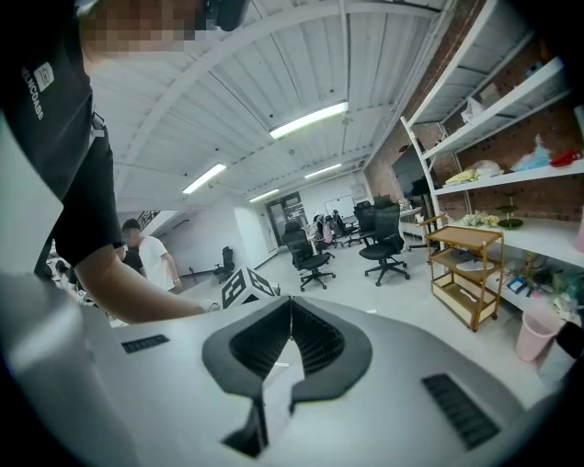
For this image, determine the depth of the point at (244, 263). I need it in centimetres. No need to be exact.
434 cm.
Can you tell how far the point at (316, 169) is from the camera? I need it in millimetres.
4068 mm.
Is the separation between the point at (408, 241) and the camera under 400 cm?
Yes.
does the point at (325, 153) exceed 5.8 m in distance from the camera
No.
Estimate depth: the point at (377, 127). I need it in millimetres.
2511 mm.
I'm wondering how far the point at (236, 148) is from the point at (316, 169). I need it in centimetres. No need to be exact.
258 cm.
